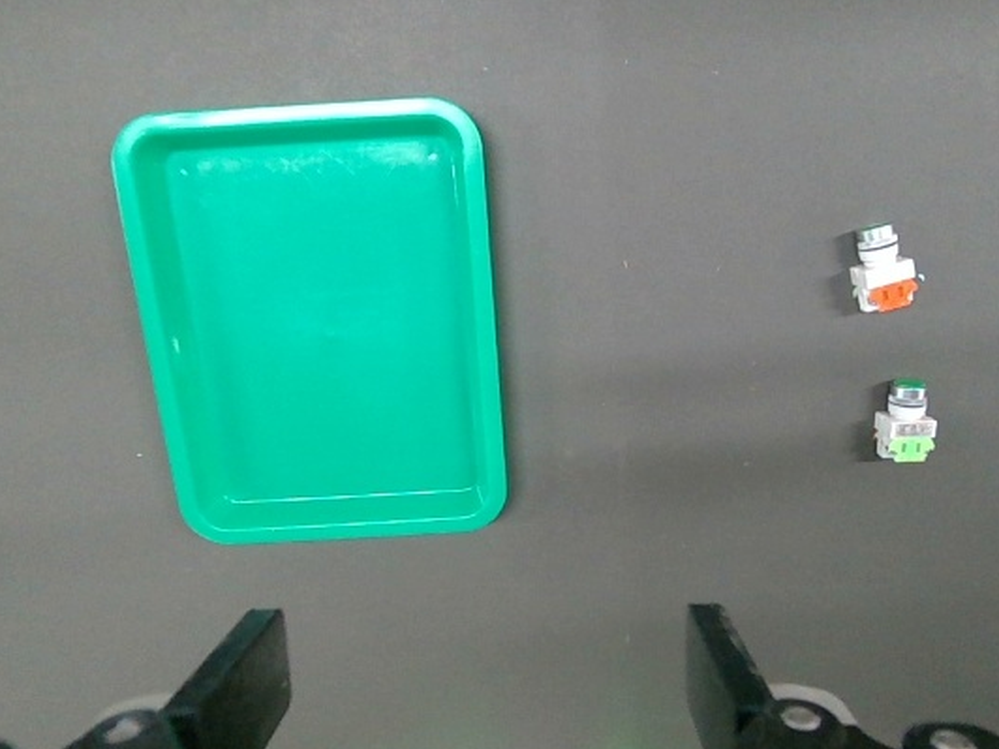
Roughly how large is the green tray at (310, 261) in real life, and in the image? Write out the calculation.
True span ≈ 33.0 cm
Opposite edges: (295, 108), (323, 537)
Span in the image = sqrt((323 - 295)^2 + (537 - 108)^2) = 430 px
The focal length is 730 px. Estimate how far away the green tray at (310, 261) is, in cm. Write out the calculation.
Distance = focal length * true span / span in the image = 730 * 33.0 / 430 = 56.0 cm
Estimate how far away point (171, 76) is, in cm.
52.4
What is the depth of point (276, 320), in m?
0.570
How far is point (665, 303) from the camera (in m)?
0.572
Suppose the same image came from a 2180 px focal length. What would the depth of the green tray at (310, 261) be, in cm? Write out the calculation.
Distance = focal length * true span / span in the image = 2180 * 33.0 / 430 = 167.3 cm
